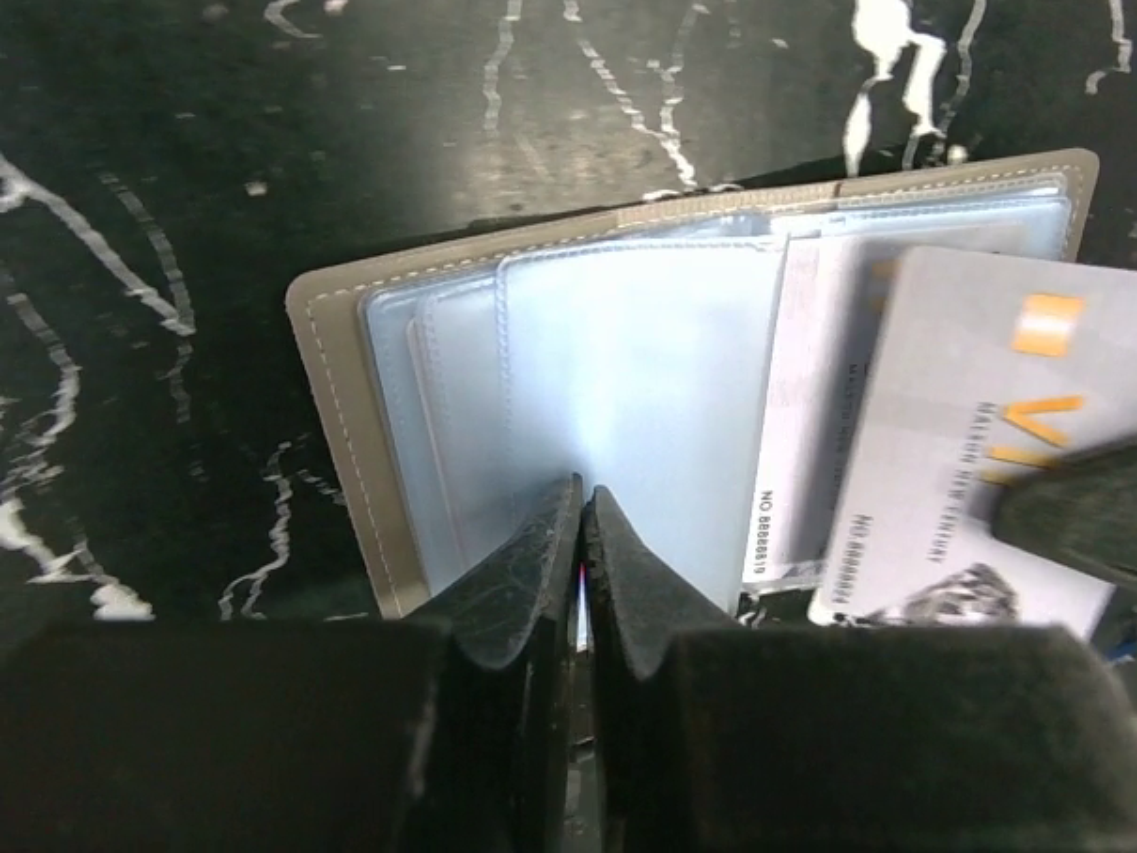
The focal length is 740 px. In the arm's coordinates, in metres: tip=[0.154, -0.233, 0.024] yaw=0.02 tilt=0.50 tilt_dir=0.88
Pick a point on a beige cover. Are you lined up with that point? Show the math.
Beige cover: pixel (324, 297)
Spot straight below the gripper: (563, 472)
Gap right in the picture ≈ -0.041 m
Gap up in the picture ≈ 0.045 m
Picture right, in the arm's axes = (cos(yaw), sin(yaw)) = (cos(0.02), sin(0.02)) = (1.000, 0.020)
Picture up, in the arm's axes = (-sin(yaw), cos(yaw)) = (-0.020, 1.000)
Move = gap right × picture right + gap up × picture up = -0.041 × (1.000, 0.020) + 0.045 × (-0.020, 1.000) = (-0.042, 0.044) m
Target = tip + move = (0.154, -0.233) + (-0.042, 0.044) = (0.112, -0.189) m
Length of the move = √((-0.042)² + 0.044²) = 0.061 m
Lined up (within 0.02 m)? 0.061 ≥ 0.02, so no
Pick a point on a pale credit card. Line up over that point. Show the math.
Pale credit card: pixel (1012, 363)
Spot straight below the gripper: (563, 472)
Gap right in the picture ≈ 0.075 m
Gap up in the picture ≈ 0.031 m
Picture right, in the arm's axes = (cos(yaw), sin(yaw)) = (cos(0.02), sin(0.02)) = (1.000, 0.020)
Picture up, in the arm's axes = (-sin(yaw), cos(yaw)) = (-0.020, 1.000)
Move = gap right × picture right + gap up × picture up = 0.075 × (1.000, 0.020) + 0.031 × (-0.020, 1.000) = (0.074, 0.033) m
Target = tip + move = (0.154, -0.233) + (0.074, 0.033) = (0.228, -0.200) m
Length of the move = √(0.074² + 0.033²) = 0.081 m
Lined up before moving (within 0.02 m)? 0.081 ≥ 0.02, so no
